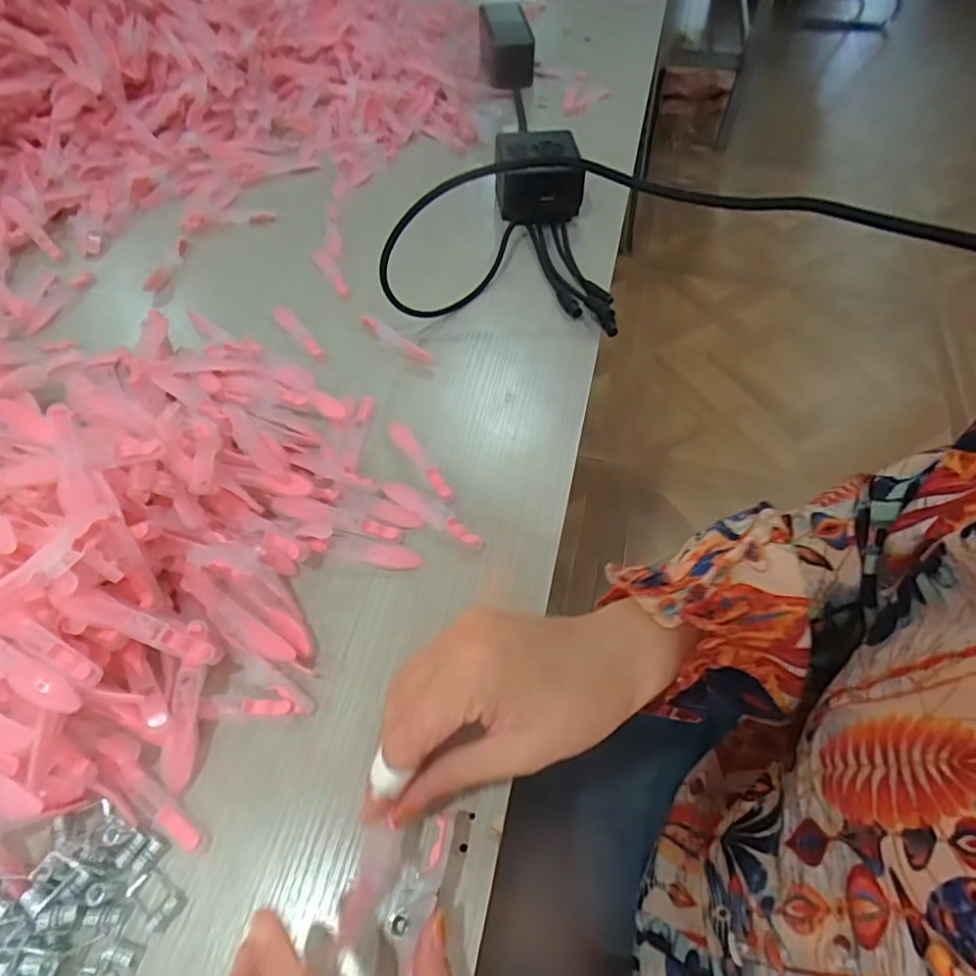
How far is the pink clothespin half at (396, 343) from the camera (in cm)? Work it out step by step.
Opposite edges: (360, 318), (432, 363)
Physical size ~ 6.6 cm
Size in pixels = sqrt((432 - 360)**2 + (363 - 318)**2) = 85 px
Focal length ~ 580 px
Depth = focal length * physical size / size in pixels = 580 * 6.6 / 85 = 45.0 cm
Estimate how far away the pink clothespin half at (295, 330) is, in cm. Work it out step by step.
Opposite edges: (275, 308), (324, 358)
Physical size ~ 5.5 cm
Size in pixels = sqrt((324 - 275)**2 + (358 - 308)**2) = 70 px
Depth = focal length * physical size / size in pixels = 580 * 5.5 / 70 = 45.6 cm
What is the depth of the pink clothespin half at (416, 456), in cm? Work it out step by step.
Opposite edges: (390, 423), (452, 497)
Physical size ~ 6.4 cm
Size in pixels = sqrt((452 - 390)**2 + (497 - 423)**2) = 97 px
Depth = focal length * physical size / size in pixels = 580 * 6.4 / 97 = 38.3 cm
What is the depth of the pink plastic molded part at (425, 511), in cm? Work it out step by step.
Opposite edges: (384, 484), (480, 544)
Physical size ~ 7.0 cm
Size in pixels = sqrt((480 - 384)**2 + (544 - 484)**2) = 113 px
Depth = focal length * physical size / size in pixels = 580 * 7.0 / 113 = 35.9 cm
